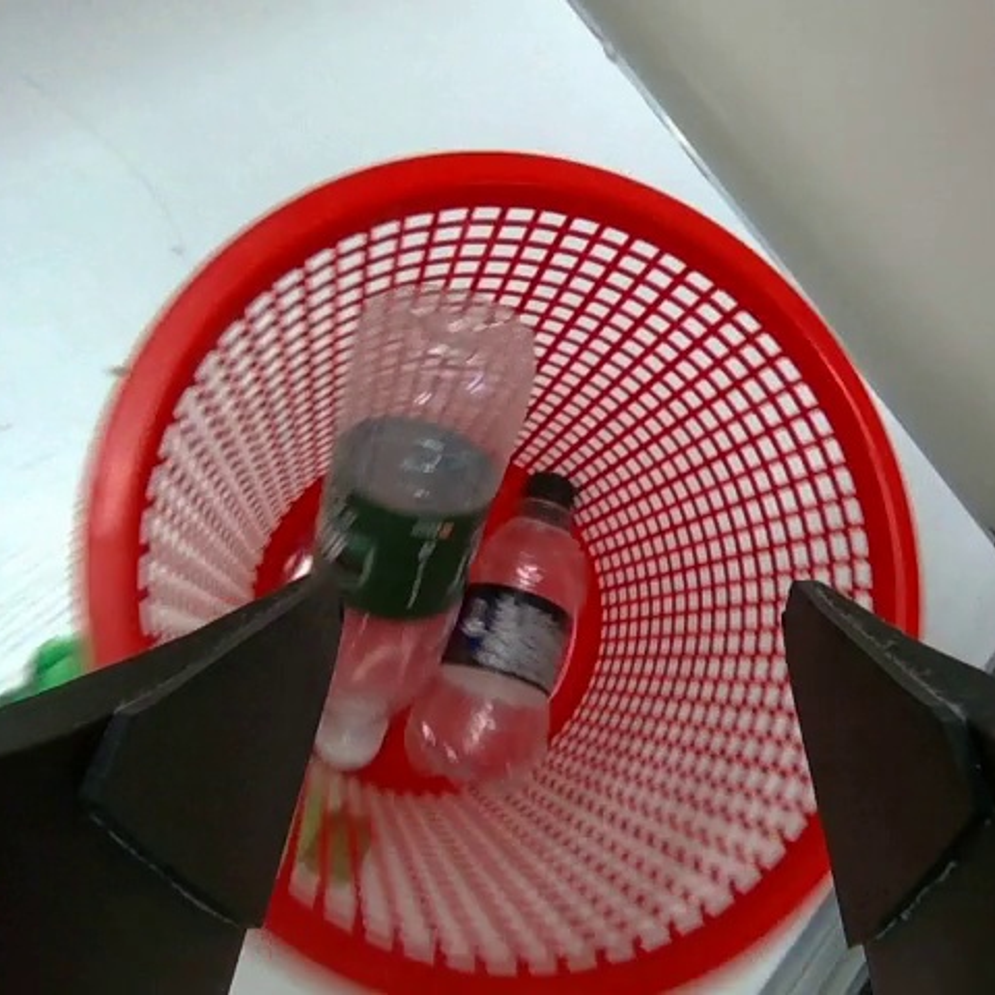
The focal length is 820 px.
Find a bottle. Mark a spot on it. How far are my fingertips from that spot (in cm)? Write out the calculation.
Where the fingertips would meet: at (558, 597), depth ≈ 14.9 cm
Bottle: at (475, 726), depth ≈ 36.3 cm
Forward = object depth - fingertip depth = 36.3 - 14.9 = 21.4 cm
Right of the fingertips ≈ -4.4 cm
Down from the fingertips ≈ 8.2 cm
Total distance = sqrt(forward^2 + right^2 + down^2) = sqrt(21.4^2 + (-4.4)^2 + 8.2^2) = 23.3 cm
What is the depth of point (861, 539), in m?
0.31
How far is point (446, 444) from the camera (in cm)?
31.5
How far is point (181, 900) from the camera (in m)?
0.10
